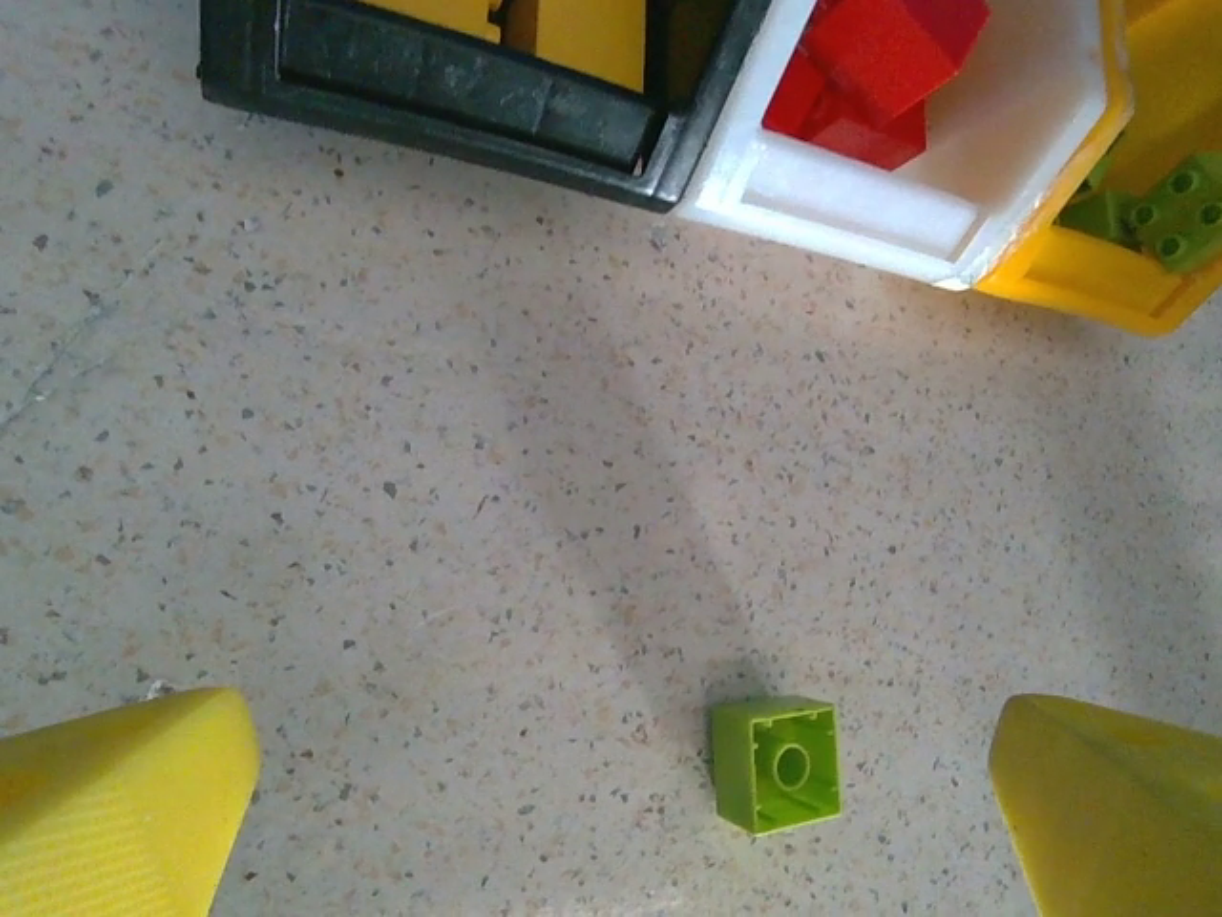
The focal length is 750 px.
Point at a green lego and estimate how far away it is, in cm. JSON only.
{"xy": [774, 746], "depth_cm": 21.3}
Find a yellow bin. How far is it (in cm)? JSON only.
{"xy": [1062, 268], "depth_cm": 26.9}
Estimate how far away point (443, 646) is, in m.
0.194
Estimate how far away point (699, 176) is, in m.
0.203
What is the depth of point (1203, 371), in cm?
37.8
